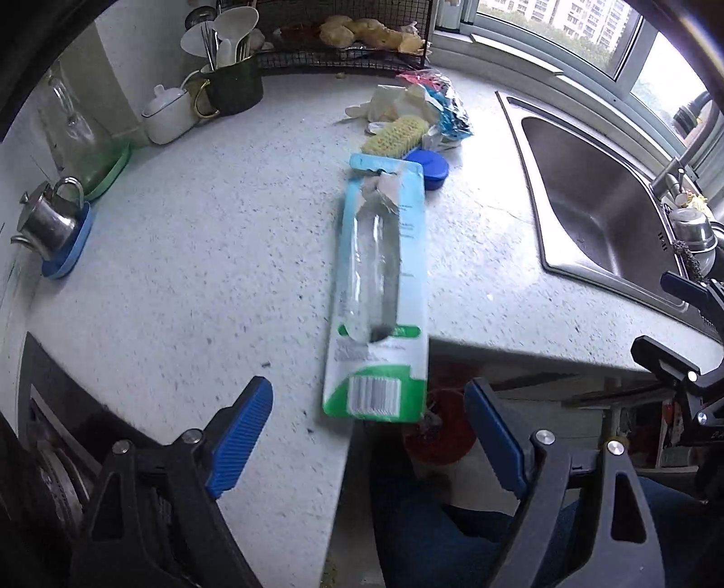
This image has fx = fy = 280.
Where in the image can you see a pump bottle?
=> I can't find the pump bottle in this picture.
For this image, determine the depth of the surface at x=142, y=351. Measure in centimeters.
=> Approx. 19.0 cm
Distance of the long empty blister pack from the lens, in centimeters?
=> Approx. 20.4 cm
Point to a yellow scrubbing brush.
=> x=395, y=135
